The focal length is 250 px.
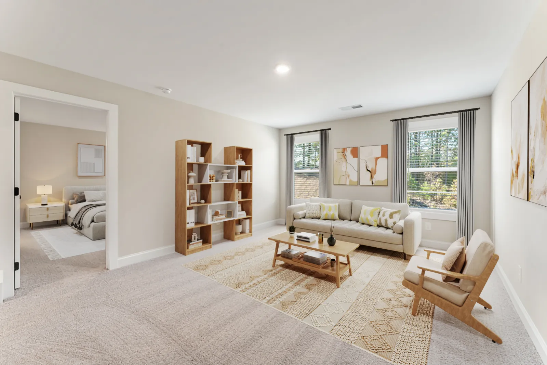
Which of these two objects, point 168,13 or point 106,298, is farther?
point 106,298

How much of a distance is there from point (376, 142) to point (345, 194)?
1.31 meters

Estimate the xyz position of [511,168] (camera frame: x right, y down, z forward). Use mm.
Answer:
(2640, -155, 2715)

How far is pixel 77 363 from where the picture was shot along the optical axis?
1.74 m

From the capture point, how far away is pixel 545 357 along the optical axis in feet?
5.65

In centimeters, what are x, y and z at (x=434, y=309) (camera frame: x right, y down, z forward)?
(160, 126, 244)

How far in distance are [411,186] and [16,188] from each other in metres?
5.99

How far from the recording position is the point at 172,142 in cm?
424

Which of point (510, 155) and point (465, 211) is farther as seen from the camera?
point (465, 211)

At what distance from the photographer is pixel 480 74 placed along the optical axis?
125 inches

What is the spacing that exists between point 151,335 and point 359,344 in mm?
1705

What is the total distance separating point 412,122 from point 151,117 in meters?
4.73

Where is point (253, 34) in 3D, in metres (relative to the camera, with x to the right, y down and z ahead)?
(-0.18, -1.39, 2.30)

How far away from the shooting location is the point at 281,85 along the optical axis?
3.56 metres

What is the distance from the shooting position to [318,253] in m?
3.36

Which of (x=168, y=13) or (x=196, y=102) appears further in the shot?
(x=196, y=102)

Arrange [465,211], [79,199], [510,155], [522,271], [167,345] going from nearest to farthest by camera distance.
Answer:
[167,345] < [522,271] < [510,155] < [465,211] < [79,199]

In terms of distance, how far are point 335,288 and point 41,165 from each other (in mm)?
7583

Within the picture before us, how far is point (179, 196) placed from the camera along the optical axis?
168 inches

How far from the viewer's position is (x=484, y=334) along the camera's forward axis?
77.8 inches

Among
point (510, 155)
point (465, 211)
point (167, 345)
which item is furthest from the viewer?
point (465, 211)

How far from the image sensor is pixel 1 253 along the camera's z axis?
2.62 metres

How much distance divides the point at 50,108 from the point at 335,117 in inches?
226
